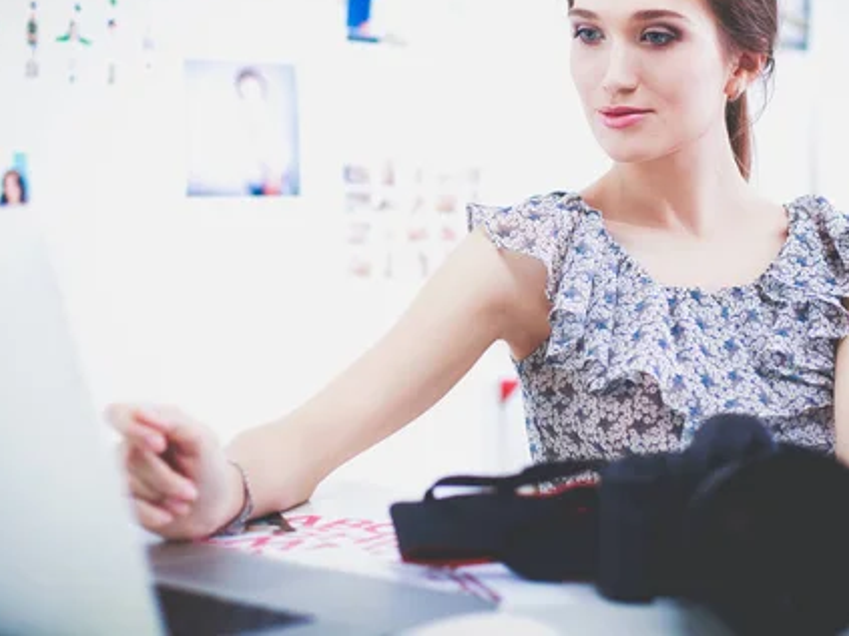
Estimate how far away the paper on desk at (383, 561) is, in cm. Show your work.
Opposite edges: (257, 523), (523, 583)
Physical span ≈ 18.7 cm
Apparent span = √((523 − 257)² + (583 − 523)²) = 273 px
Focal length ≈ 1220 px
Distance = focal length × physical span ÷ apparent span = 1220 × 18.7 ÷ 273 = 83.6 cm
